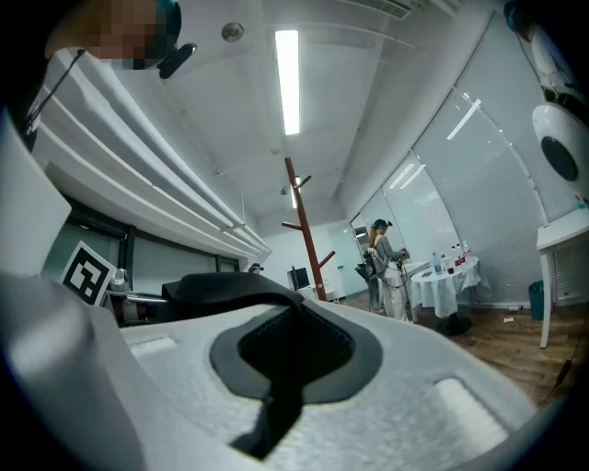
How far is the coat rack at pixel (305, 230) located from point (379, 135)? 2.99 meters
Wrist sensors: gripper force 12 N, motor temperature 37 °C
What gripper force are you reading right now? The gripper force reads 12 N.
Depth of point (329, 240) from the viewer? 4.63 meters
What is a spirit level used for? A spirit level is used to check whether a surface is perfectly horizontal or vertical.
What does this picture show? It shows a fisheye view of a white-walled room with a brown peg stand, people, and a table of bottles behind a large pale object up close.
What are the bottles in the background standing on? The bottles are standing on a table covered with a white cloth.
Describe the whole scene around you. You are in a bright indoor room with white walls, a long ceiling light and a wood-look floor. A brown wooden stand with pegs rises near the middle, and a person in a cap stands by a cloth-covered table to the right. Close to you is a large pale surface with a dark strap-like piece across it, and another person leans in at the upper left.
